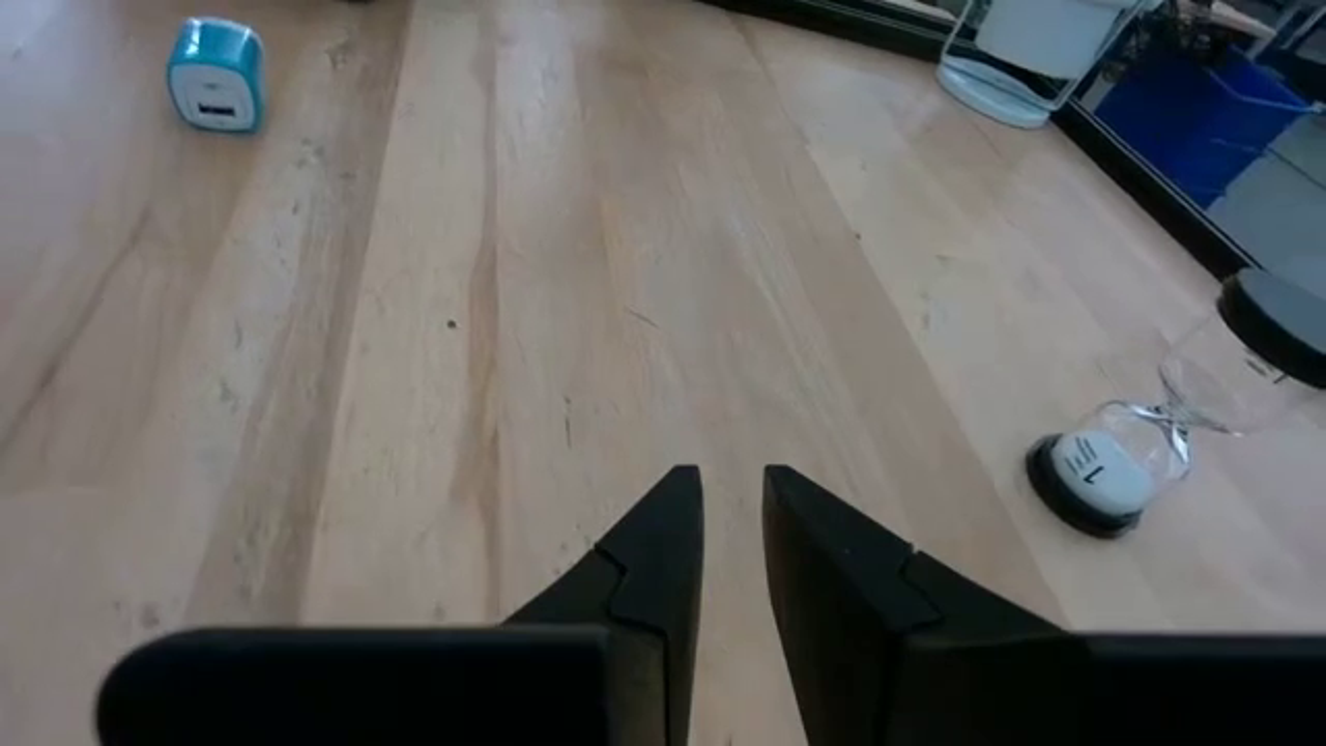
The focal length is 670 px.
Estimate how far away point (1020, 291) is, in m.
0.38
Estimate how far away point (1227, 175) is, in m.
2.69
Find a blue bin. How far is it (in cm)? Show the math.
Location: (1198, 117)
Endpoints: (1143, 57), (1256, 158)
Size in pixels = √((1256 − 1143)² + (158 − 57)²) = 152 px
Physical size ≈ 58.6 cm
Depth = focal length × physical size / size in pixels = 670 × 58.6 / 152 = 258.3 cm
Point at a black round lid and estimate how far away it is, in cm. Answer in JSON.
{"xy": [1273, 311], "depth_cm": 20.5}
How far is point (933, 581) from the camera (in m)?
0.07
